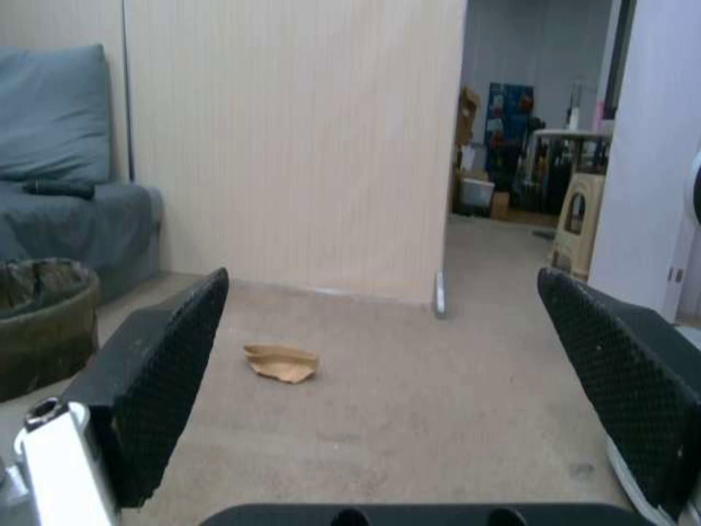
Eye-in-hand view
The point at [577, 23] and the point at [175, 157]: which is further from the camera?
point at [577, 23]

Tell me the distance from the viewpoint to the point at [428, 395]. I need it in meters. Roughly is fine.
0.9

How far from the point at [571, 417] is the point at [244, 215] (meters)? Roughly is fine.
1.3

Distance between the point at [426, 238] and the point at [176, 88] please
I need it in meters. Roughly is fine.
1.1

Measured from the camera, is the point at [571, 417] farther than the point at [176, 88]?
no

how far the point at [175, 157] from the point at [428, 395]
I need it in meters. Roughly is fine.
1.2

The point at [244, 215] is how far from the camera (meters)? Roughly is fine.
1.5

